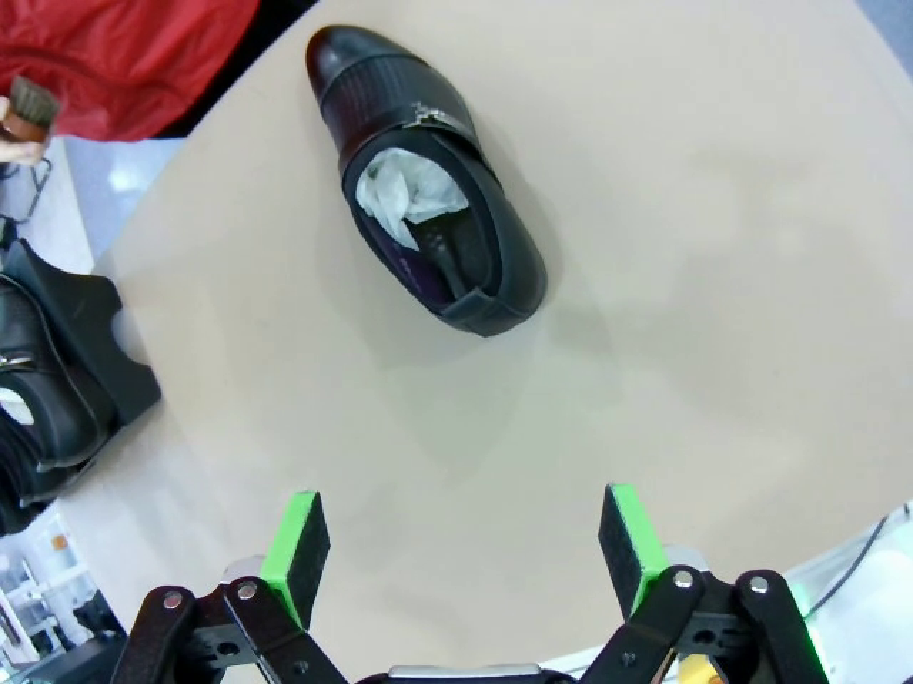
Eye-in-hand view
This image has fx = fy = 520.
[INFO] the shoe width (real): 8.6cm
